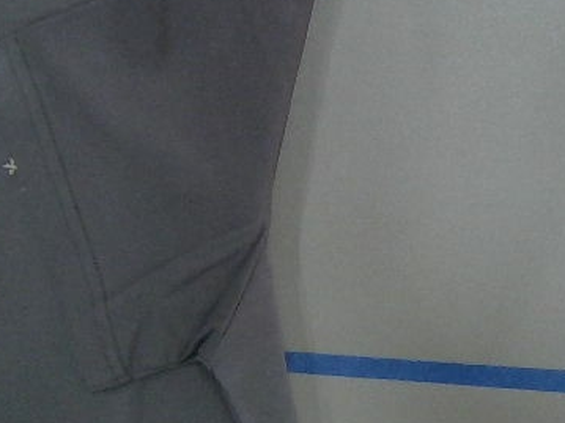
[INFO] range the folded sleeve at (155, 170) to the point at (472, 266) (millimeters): 155
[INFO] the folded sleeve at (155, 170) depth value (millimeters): 352
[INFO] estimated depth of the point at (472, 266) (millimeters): 324
